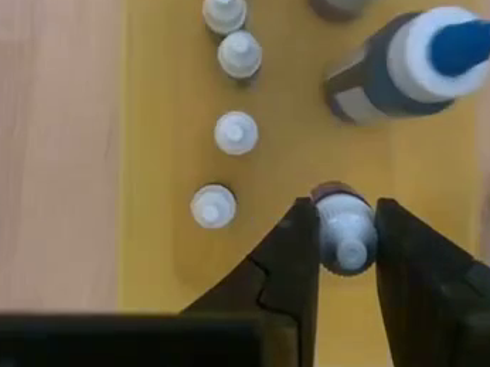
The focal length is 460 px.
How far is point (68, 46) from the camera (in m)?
0.213
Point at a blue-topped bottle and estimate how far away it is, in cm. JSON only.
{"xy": [419, 64], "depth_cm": 12.5}
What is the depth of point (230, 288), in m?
0.066
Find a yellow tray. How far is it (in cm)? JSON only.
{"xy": [404, 159], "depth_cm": 23.9}
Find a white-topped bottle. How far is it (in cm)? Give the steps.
Pixel: (234, 128)
Edges: (214, 133), (258, 133)
Size in pixels = 258 - 214 = 44 px
Actual size ≈ 1.8 cm
Depth = focal length * actual size / size in pixels = 460 * 1.8 / 44 = 18.8 cm
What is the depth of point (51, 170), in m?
0.211
